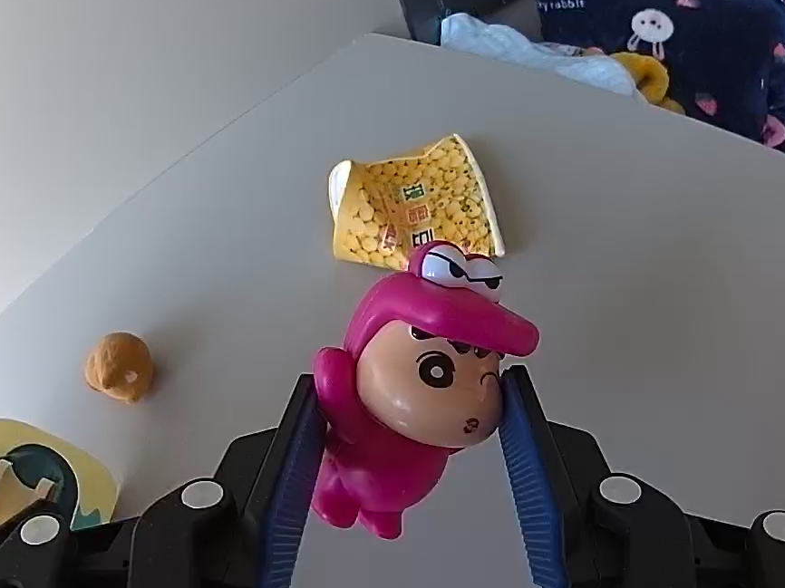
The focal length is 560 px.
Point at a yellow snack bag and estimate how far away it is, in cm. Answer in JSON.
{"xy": [404, 201], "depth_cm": 29.3}
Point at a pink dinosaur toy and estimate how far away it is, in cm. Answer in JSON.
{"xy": [410, 390], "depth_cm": 10.2}
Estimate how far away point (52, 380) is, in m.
0.295
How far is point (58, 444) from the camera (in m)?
0.213
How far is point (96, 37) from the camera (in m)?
0.344
